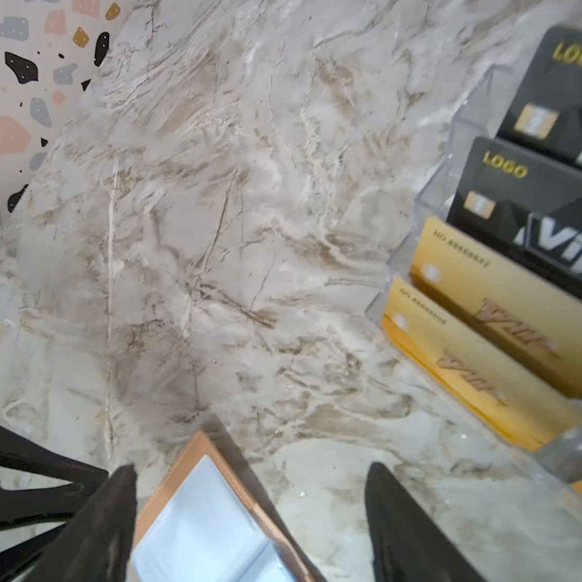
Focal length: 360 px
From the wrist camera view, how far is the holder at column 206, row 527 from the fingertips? 17.7 cm.
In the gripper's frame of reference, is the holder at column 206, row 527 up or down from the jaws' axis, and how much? 15.5 cm down.
